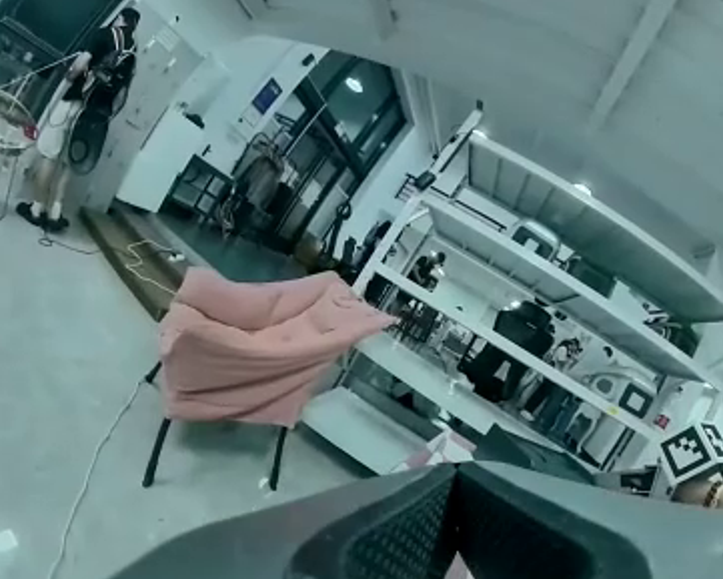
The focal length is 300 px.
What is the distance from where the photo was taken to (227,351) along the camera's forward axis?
0.915 m

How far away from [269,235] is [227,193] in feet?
4.836

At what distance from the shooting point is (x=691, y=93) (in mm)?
951

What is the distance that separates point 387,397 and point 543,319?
4.440 ft

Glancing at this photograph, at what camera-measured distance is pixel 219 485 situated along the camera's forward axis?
3.460 ft

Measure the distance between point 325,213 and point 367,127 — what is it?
2.191 m

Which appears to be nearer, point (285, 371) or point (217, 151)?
point (285, 371)

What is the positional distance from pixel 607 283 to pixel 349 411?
66.22 inches

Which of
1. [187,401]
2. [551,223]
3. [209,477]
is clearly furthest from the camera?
[551,223]

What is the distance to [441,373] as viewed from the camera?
1802mm

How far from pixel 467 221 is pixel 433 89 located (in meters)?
6.107

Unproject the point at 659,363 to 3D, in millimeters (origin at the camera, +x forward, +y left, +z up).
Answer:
(1197, -1740, -427)

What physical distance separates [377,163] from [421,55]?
5.218 metres

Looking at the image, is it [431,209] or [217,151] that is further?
[217,151]

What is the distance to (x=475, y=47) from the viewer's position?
6.533ft

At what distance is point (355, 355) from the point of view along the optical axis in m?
2.089

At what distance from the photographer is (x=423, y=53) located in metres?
2.275

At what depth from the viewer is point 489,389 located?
7.062 feet

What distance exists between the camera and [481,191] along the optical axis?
1984 mm

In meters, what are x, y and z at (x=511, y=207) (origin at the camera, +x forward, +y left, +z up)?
(1.877, -1.000, 0.590)

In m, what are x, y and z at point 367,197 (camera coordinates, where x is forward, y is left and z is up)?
(7.315, -0.093, 2.218)

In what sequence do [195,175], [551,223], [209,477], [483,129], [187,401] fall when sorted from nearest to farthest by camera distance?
1. [187,401]
2. [209,477]
3. [551,223]
4. [195,175]
5. [483,129]

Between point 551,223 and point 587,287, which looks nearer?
point 587,287
